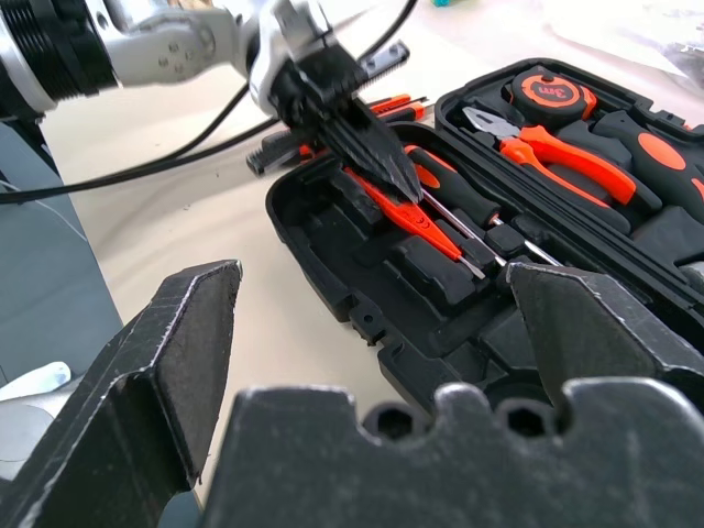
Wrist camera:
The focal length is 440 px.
Q1. Depth to pixel [663, 142], please. Report lengths in mm. No need to be exact. Reply in plain English.
A1. Seen from the camera, pixel [663, 142] lies at a depth of 300 mm.

Q2. camera to pixel [527, 85] distance pls
Report lengths in mm. No need to be exact. Reply in plain English.
A2. Seen from the camera, pixel [527, 85] lies at a depth of 349 mm.

Q3. Tell me how far into the scene pixel [199, 235] sits, measured from the camera. Report lengths in mm. No need to be exact. Reply in plain English.
A3. Judging by eye, pixel [199, 235] is 300 mm from the camera.

Q4. Nearer to camera: pixel [74, 131], or pixel [495, 58]? Reply in plain English.
A4. Of pixel [74, 131] and pixel [495, 58], the one in front from the camera's view is pixel [74, 131].

Q5. Estimate depth: pixel [406, 165]. Report lengths in mm. No need to be exact. Reply in plain English.
A5. The camera is separated from pixel [406, 165] by 267 mm.

Q6. Depth reading at pixel [565, 81]? Report lengths in mm. No need to be exact. Reply in plain English.
A6. In camera coordinates, pixel [565, 81] has a depth of 352 mm.

